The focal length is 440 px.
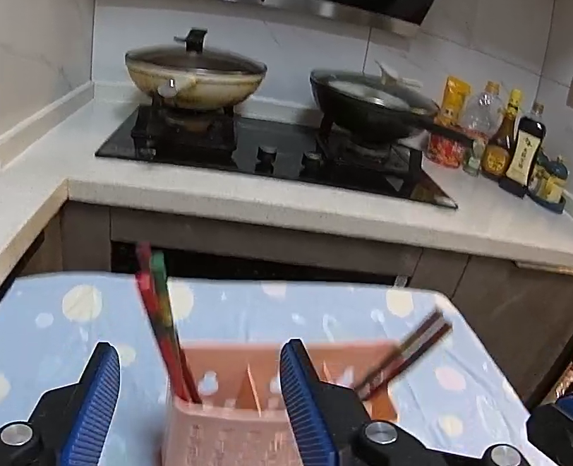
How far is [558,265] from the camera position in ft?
2.884

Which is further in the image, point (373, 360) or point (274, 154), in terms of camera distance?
point (274, 154)

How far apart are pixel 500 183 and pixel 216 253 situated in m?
0.864

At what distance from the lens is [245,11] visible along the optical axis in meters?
1.099

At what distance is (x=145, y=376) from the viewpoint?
42.5 centimetres

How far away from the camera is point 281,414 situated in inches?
10.32

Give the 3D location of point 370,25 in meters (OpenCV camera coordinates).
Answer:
(0.258, -0.572, 1.105)

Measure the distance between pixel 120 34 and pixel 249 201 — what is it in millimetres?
743

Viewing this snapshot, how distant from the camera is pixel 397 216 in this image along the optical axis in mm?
797

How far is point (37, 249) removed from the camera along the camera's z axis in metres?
0.567

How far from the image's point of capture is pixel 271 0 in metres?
1.041

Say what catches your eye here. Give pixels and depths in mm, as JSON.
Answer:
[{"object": "pink holder", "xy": [231, 449], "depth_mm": 275}]

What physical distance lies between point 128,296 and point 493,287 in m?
0.770

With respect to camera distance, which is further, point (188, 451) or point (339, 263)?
point (339, 263)

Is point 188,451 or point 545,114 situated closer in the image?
point 188,451

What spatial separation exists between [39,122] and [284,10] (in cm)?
73.0

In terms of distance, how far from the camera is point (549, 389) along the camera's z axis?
1143 millimetres

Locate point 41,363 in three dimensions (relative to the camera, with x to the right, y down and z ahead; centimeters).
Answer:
(-25.7, 14.2, 39.6)
